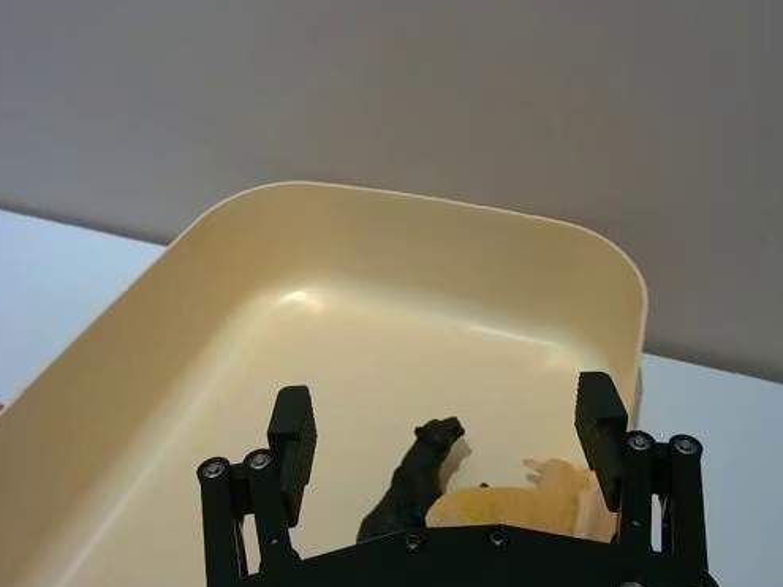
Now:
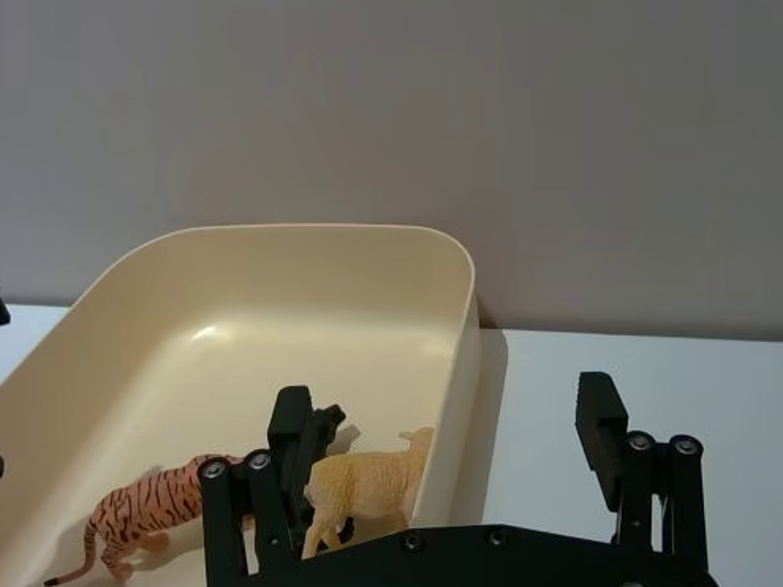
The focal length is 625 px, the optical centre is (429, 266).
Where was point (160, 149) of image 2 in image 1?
[290, 86]
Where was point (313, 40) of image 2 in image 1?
out of view
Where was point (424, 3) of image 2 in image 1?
out of view
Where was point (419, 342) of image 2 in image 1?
[544, 352]
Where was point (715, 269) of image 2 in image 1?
out of view
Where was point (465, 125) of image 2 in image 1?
[685, 119]
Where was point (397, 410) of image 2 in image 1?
[516, 429]
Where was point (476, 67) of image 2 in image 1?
[730, 50]
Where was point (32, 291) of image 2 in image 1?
[105, 215]
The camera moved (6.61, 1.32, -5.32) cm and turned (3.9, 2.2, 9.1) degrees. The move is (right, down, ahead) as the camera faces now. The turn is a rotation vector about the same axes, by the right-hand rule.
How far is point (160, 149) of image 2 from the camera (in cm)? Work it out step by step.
Same point in image 1: (290, 86)
Lens distortion: small
Corrected for the turn = (290, 86) rotated by (-3.9, -2.2, -9.1) degrees = (244, 155)
Disparity in x = 244 − 160 = 84 px
Pixels from centre = 244 − 429 = -185 px
Depth = (focal length × move right − pixels from centre × move ahead) / disparity = (625 × 6.61 − (-185) × (-5.32)) / 84 = (4131.25 − 984.2) / 84 = 3147.05 / 84 = 37.5 cm
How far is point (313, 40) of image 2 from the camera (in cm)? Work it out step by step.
Same point in image 1: out of view, so can't triangulate
Estimated depth ≈ 29.6 cm
